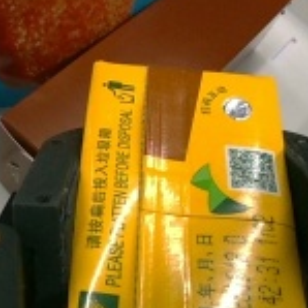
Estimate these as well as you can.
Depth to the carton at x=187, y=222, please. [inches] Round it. 3 inches
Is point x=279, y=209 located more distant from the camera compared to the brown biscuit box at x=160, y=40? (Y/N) N
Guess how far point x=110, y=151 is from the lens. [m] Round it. 0.10 metres
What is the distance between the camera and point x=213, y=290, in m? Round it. 0.08 metres
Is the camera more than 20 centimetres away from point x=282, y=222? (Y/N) N
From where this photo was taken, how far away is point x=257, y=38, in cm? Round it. 24 centimetres
